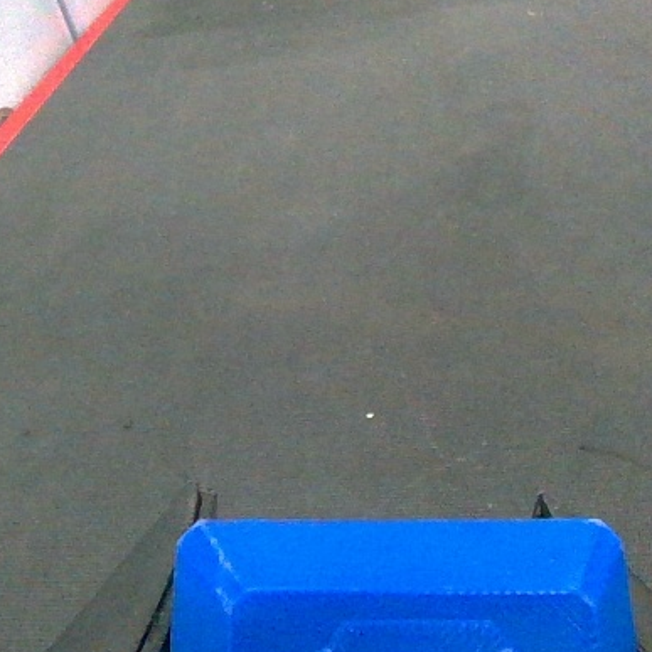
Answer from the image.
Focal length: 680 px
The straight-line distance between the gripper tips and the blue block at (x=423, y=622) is 3.8 centimetres.
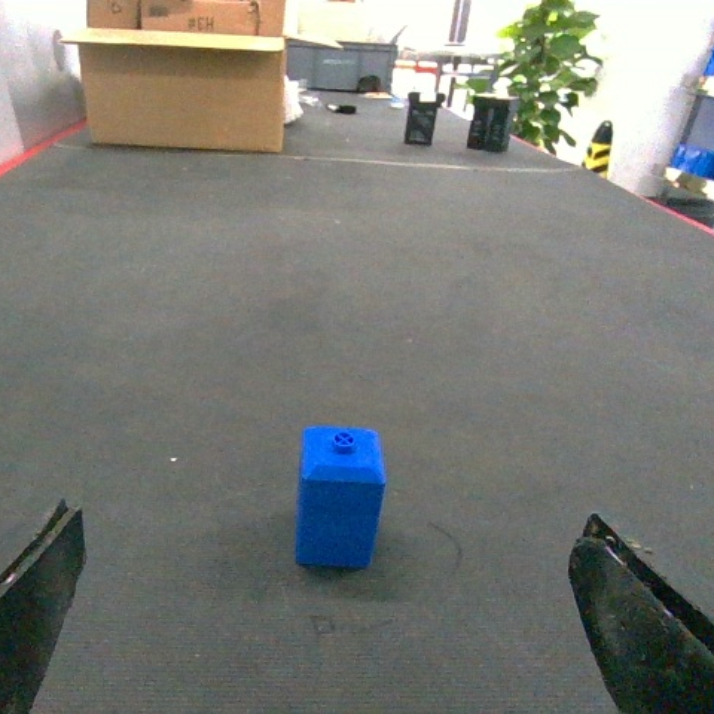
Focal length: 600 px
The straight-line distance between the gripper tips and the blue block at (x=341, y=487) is 22.1 centimetres.
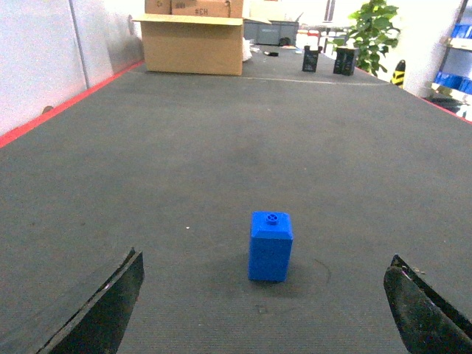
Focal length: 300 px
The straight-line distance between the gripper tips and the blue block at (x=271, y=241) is 22.1 centimetres.
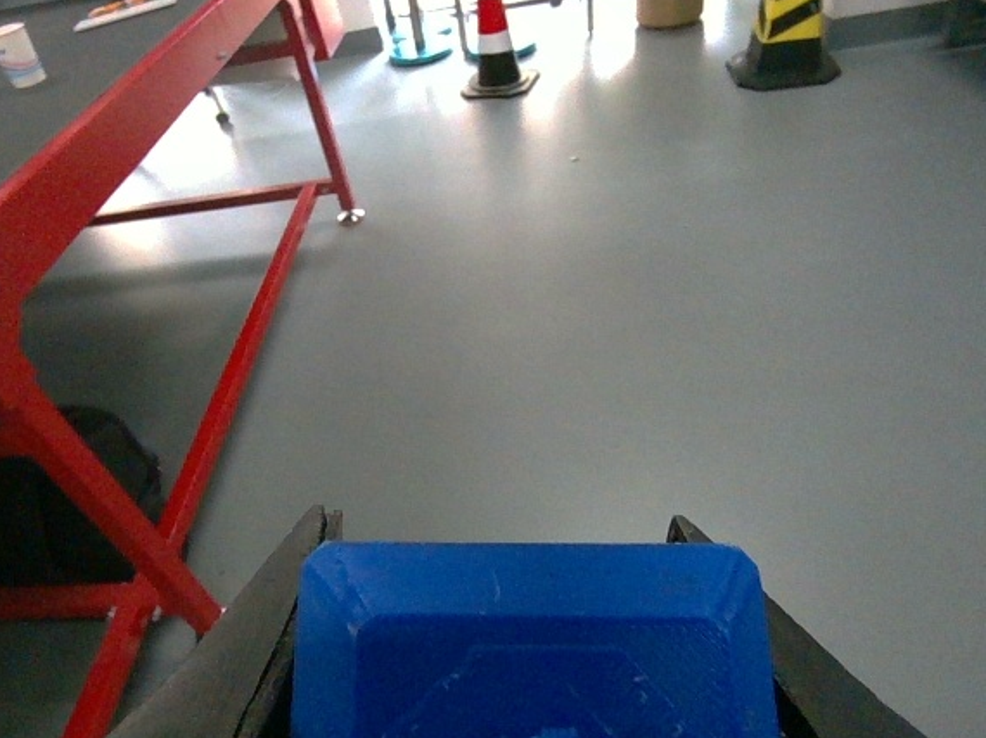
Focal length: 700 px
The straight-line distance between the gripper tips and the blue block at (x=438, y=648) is 4.1 centimetres.
